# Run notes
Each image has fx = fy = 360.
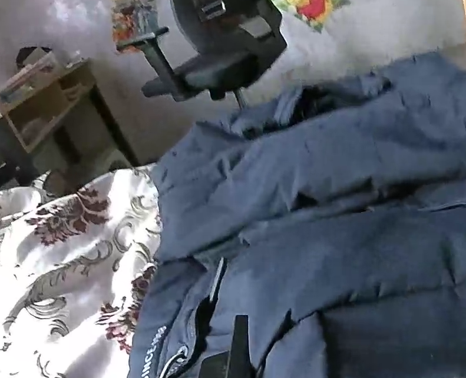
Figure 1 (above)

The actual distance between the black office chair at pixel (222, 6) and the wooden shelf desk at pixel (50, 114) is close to 68.0 cm.
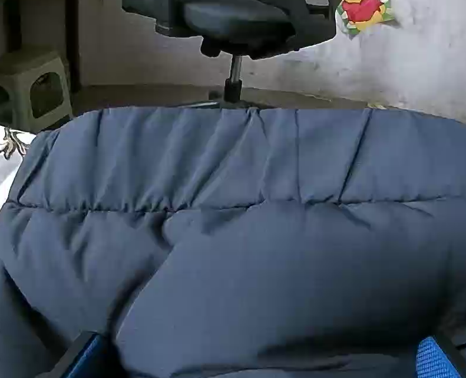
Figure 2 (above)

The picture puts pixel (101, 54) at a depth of 149.5 cm.
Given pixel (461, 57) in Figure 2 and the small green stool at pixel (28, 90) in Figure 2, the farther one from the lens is pixel (461, 57) in Figure 2.
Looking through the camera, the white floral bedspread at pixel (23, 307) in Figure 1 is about 37.1 cm away.
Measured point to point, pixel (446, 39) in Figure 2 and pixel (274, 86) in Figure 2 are 97.7 cm apart.
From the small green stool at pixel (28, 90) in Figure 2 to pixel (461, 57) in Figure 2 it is 204.8 cm.
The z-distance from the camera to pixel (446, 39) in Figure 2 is 156.0 cm.
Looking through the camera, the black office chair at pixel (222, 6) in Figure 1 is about 103.7 cm away.
